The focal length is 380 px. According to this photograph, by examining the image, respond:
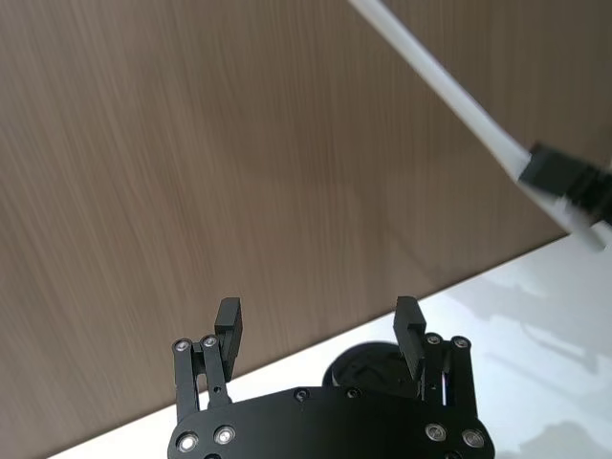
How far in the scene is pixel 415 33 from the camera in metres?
0.399

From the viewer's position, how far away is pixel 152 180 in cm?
33.8

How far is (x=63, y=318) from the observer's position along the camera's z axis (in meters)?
0.341

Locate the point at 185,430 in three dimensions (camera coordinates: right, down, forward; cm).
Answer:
(-3.6, 6.0, 11.1)

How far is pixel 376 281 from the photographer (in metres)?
0.499

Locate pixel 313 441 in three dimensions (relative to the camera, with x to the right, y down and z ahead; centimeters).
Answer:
(0.2, 5.9, 10.5)

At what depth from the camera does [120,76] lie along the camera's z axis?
0.304 metres

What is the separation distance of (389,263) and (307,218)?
145 millimetres

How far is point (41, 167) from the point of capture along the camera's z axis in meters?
0.299

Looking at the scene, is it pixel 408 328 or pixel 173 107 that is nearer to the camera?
pixel 408 328

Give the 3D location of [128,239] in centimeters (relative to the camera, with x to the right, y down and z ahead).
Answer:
(-16.2, 0.8, 34.4)

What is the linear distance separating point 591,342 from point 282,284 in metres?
0.323

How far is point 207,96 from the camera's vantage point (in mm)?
337

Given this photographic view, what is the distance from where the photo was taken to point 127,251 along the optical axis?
0.347 m

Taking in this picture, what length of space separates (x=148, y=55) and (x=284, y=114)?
130mm

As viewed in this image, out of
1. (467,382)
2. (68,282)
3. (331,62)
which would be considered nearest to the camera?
(467,382)

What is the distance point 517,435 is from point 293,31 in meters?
0.398

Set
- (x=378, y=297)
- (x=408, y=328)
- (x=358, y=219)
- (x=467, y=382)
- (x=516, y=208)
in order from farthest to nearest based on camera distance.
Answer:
(x=516, y=208) > (x=378, y=297) > (x=358, y=219) > (x=408, y=328) > (x=467, y=382)

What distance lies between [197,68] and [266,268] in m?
0.211

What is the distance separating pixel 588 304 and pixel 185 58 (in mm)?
495

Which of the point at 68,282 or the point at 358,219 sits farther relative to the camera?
the point at 358,219

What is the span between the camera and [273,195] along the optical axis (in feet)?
1.295

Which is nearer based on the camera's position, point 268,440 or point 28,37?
point 268,440
